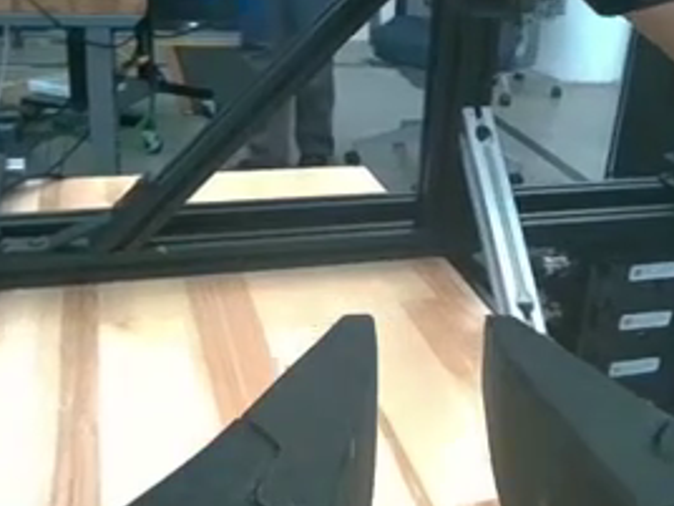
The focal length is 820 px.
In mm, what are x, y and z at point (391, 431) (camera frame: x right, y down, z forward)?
(26, 85, 396)

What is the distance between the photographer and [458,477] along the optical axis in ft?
1.21

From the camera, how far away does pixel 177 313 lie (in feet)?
1.61

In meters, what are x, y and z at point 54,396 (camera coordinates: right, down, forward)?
(-0.140, 0.071, 0.410)

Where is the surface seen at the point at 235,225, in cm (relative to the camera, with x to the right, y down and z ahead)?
(-7.0, -2.0, 56.8)

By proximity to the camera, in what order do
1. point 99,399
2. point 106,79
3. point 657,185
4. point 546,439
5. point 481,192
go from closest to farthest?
point 546,439, point 99,399, point 481,192, point 657,185, point 106,79

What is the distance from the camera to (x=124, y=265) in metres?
0.52

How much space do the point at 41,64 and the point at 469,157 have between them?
2.92 meters

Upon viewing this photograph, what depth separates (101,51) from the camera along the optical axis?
1.78 m

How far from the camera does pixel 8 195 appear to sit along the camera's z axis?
60.8cm

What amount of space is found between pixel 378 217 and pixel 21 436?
294mm

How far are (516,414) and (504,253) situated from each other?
421 mm

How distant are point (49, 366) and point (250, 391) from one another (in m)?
0.11

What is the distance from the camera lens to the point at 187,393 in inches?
16.42

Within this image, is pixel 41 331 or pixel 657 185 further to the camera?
pixel 657 185

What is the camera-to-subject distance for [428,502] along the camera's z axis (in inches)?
13.91

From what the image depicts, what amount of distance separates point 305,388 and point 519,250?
437mm

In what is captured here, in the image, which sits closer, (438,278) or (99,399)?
(99,399)

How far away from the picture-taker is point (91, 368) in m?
0.43

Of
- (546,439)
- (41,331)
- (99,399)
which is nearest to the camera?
(546,439)

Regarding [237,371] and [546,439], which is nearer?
[546,439]

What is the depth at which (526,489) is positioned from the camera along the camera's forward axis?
3.44 inches

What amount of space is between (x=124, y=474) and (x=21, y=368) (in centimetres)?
10.7
